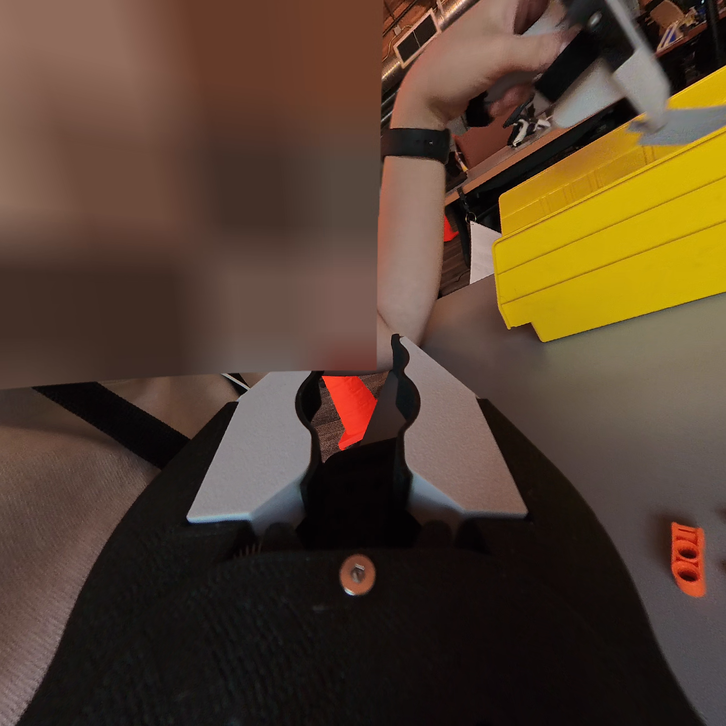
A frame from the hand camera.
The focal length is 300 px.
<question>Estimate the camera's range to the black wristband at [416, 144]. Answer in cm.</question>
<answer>28.6</answer>
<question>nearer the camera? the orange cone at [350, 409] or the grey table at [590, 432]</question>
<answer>grey table</answer>
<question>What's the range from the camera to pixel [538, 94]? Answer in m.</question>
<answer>0.269</answer>
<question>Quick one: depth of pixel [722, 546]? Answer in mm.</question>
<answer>110</answer>
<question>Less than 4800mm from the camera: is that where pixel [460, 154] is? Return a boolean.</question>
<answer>true</answer>
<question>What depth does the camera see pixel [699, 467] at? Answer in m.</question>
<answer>0.133</answer>
